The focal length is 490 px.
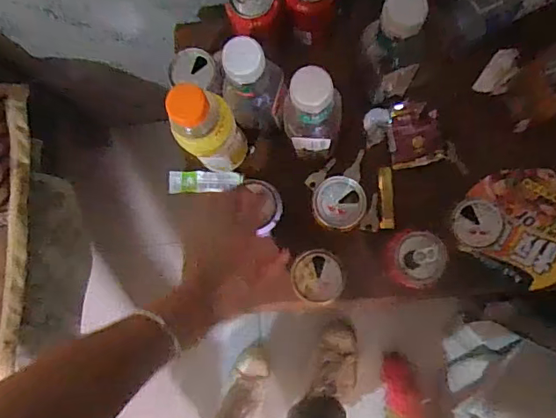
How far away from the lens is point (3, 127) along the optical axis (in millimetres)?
741

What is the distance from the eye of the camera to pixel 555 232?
61.5 cm

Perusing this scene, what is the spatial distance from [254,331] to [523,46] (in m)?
0.806

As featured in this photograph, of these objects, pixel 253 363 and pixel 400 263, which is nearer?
pixel 400 263

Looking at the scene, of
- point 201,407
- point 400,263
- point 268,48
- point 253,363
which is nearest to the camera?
point 400,263

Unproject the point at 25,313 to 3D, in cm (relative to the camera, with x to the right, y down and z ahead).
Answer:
(-38.1, 15.7, 73.8)

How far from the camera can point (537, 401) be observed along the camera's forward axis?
2.437ft

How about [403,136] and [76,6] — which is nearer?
[403,136]

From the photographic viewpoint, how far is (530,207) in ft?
2.051

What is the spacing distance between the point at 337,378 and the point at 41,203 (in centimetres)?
70.7

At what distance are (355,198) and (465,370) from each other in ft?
2.278

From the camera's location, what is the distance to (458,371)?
3.539ft

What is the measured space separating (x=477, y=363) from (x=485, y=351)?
0.033m

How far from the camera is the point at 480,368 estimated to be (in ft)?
3.422

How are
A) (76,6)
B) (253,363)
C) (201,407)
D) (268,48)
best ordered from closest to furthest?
(268,48) → (76,6) → (253,363) → (201,407)

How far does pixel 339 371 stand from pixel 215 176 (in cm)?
63.0

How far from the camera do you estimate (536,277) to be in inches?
24.14

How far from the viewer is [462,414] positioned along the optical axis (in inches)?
41.15

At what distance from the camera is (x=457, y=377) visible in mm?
1079

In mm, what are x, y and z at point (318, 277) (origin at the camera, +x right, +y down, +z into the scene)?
(45, 77, 551)

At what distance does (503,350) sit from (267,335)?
50.5cm

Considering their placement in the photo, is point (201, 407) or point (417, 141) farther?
point (201, 407)

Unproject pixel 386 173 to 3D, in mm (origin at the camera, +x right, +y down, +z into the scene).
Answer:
(140, -46, 635)
